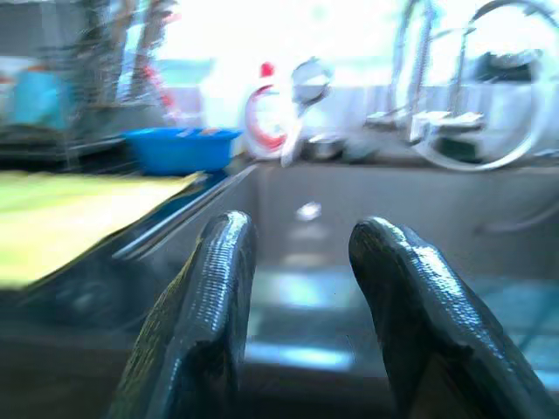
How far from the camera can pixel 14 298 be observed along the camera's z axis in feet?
0.62

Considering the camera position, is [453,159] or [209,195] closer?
[209,195]

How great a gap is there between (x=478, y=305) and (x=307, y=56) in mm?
625

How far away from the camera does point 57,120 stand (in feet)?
1.65

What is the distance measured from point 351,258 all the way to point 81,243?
21.7cm

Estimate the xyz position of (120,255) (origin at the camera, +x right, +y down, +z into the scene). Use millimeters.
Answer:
(-109, 33, 242)

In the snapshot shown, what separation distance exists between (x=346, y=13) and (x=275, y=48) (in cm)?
13.2

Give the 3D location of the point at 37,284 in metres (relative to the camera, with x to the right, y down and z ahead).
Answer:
(-0.138, 0.044, 0.200)

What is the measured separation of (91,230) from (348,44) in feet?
1.72

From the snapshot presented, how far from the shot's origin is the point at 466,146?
0.59 metres

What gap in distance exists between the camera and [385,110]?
22.83 inches

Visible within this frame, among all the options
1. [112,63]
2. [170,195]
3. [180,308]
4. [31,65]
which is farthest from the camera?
[31,65]

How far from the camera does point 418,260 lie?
0.230 feet

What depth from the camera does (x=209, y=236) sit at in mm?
82

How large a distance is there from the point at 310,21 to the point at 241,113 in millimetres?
200

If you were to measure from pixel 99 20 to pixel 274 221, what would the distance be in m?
0.40

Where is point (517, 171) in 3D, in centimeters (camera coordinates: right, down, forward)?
(36.7, -5.5, 54.9)

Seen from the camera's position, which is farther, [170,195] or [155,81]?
[155,81]

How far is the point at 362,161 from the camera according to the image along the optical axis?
58.4 cm

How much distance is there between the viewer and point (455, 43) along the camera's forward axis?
54.0 centimetres

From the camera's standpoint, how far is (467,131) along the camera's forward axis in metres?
0.56

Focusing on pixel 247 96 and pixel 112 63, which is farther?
pixel 247 96

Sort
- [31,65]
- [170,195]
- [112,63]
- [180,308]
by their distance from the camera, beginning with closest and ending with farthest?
[180,308] → [170,195] → [112,63] → [31,65]
